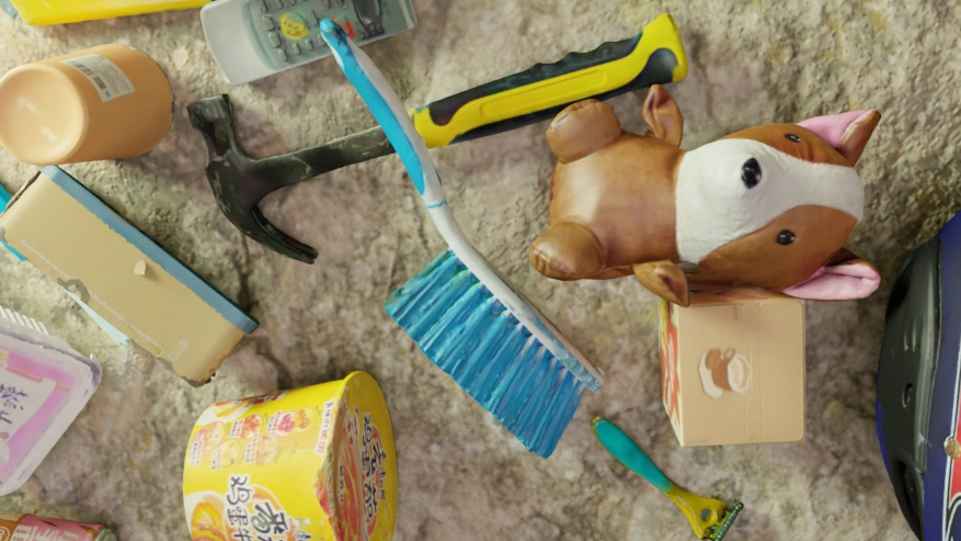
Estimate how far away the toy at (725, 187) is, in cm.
60.3
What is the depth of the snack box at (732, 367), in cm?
65.2
